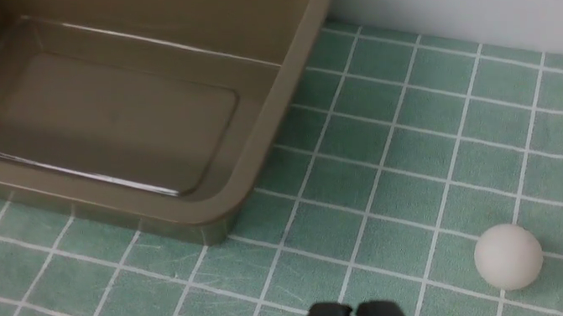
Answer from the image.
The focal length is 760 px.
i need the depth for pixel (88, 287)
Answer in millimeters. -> 497 millimetres, roughly.
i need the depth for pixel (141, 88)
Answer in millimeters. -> 591 millimetres, roughly.
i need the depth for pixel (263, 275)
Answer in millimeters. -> 491 millimetres, roughly.
